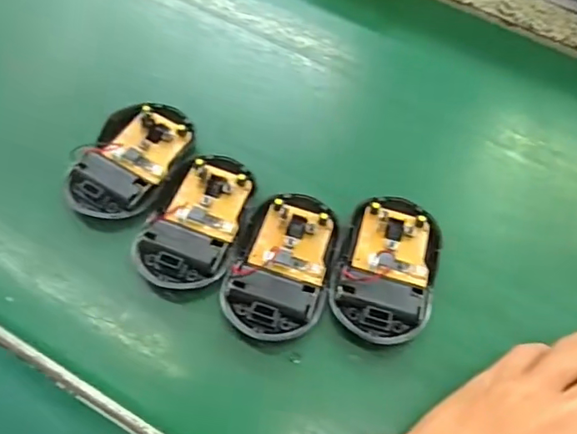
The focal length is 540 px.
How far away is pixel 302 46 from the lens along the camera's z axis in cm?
43.1

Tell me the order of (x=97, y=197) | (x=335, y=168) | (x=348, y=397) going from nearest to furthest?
1. (x=348, y=397)
2. (x=97, y=197)
3. (x=335, y=168)

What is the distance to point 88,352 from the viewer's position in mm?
304

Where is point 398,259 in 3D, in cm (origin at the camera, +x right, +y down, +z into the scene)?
(6.8, 2.6, 33.2)

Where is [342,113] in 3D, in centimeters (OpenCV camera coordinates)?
(4.1, -7.9, 41.2)

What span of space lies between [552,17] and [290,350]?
0.366 m

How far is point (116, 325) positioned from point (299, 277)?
10.9 cm

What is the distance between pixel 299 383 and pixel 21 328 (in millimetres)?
161

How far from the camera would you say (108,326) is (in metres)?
0.310

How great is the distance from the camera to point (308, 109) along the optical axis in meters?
0.404

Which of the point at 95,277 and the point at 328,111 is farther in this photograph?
the point at 328,111

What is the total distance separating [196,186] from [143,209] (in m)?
0.037

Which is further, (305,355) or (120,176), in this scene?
(120,176)

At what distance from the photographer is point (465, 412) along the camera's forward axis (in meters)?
0.248

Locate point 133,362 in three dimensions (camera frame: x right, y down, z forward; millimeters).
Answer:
(-87, 81, 302)

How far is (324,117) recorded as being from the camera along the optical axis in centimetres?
40.4

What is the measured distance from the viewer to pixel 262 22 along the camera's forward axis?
441mm

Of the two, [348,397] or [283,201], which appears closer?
[348,397]

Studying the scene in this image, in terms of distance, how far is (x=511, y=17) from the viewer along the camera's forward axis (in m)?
0.457

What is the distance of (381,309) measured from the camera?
1.007 feet

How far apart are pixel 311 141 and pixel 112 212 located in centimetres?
14.8

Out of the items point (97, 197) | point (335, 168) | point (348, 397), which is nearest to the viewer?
point (348, 397)

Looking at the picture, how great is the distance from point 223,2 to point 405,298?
29.0cm
